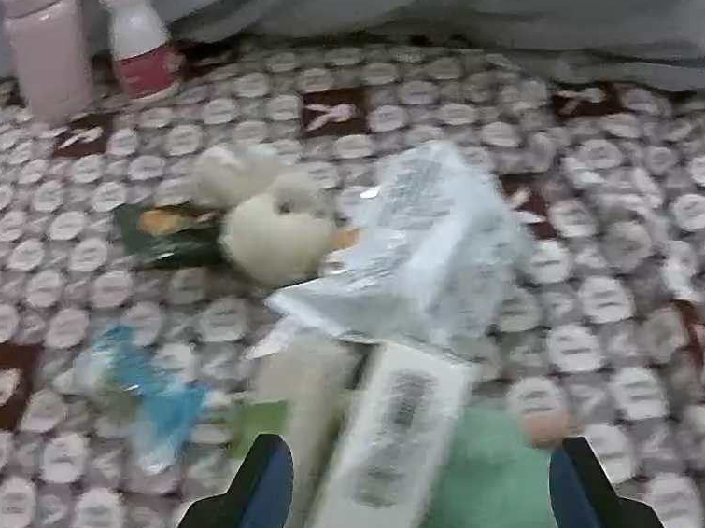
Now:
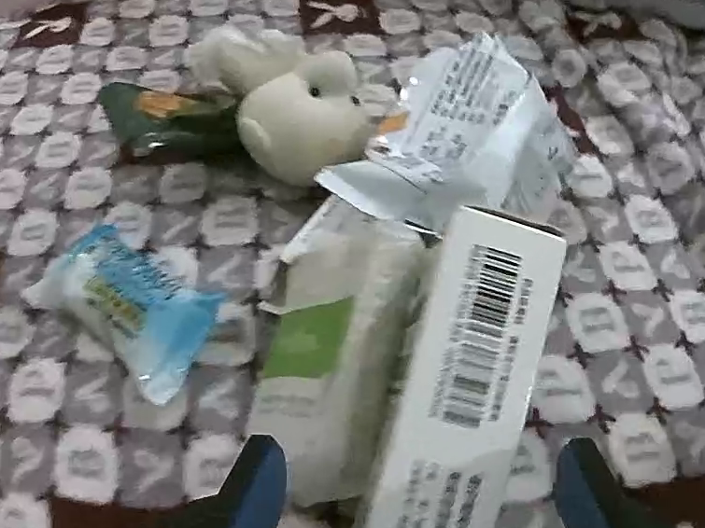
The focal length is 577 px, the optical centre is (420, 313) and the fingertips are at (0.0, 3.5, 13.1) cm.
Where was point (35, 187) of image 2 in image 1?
[69, 287]
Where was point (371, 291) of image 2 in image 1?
[301, 395]
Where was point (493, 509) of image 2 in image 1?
out of view
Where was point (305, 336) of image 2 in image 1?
[260, 426]
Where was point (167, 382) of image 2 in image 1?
[159, 458]
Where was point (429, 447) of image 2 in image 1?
[347, 522]
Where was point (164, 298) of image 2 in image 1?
[158, 391]
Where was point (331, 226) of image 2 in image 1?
[289, 334]
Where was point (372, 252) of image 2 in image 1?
[309, 364]
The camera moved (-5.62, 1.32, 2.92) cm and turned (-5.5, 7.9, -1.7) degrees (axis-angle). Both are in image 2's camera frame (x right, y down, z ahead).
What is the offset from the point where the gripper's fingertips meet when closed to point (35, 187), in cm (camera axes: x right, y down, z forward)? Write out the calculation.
Match in image 1: (69, 287)
Lens distortion: too large to triangulate
Depth by eye ≈ 23.3 cm
Right of the camera ≈ -19.0 cm
Down from the camera ≈ -6.2 cm
From the fingertips = (right, down, depth) − fingertips = (-19.0, -6.2, 23.3) − (0.0, 3.5, 13.1) = (-19.0, -9.7, 10.2) cm
Would the fingertips close on that exact spot? no
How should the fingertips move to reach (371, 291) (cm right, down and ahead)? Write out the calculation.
Match in image 1: (301, 395)
Lens distortion: small
Without the rotation = (301, 395) rotated by (5.5, -7.9, 1.7) degrees = (215, 336)
Shift in x = 215 − 371 = -156 px
Pixels from centre = 215 − 420 = -205 px
Depth = (focal length × move right − pixels from centre × move ahead) ÷ shift = (577 × (-5.62) − (-205) × 2.92) ÷ (-156) = (-3242.74 − (-598.6)) ÷ (-156) = -2644.14 ÷ (-156) = 16.9 cm
Right of the camera = (x − centre x) × depth ÷ focal length = (371 − 420) × 16.9 ÷ 577 = -1.4 cm
Down from the camera = (y − centre y) × depth ÷ focal length = (291 − 313) × 16.9 ÷ 577 = -0.6 cm
From the fingertips = (right, down, depth) − fingertips = (-1.4, -0.6, 16.9) − (0.0, 3.5, 13.1) = (-1.4, -4.1, 3.8) cm
Would the fingertips close on that exact spot? no
